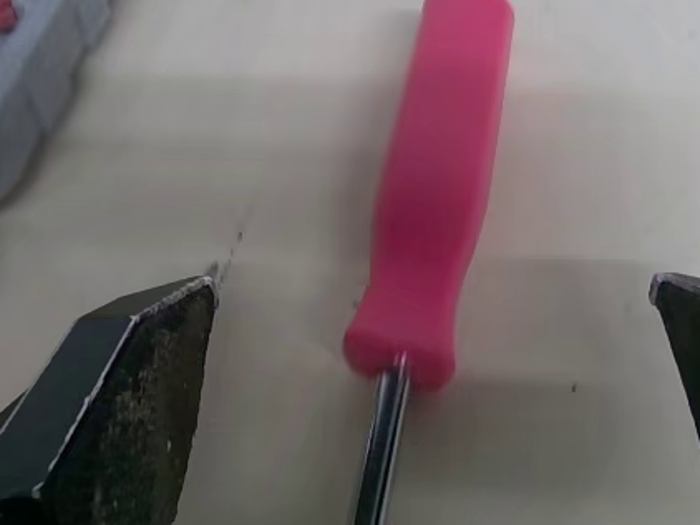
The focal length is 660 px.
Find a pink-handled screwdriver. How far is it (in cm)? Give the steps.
Location: (442, 152)
Opposite edges: (356, 310), (452, 330)
Apparent span = √((452 − 356)² + (330 − 310)²) = 98 px
True span ≈ 1.5 cm
Depth = focal length × true span / apparent span = 660 × 1.5 / 98 = 10.1 cm
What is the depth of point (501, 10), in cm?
12.6
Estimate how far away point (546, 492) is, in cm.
9.8
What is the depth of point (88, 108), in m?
0.139
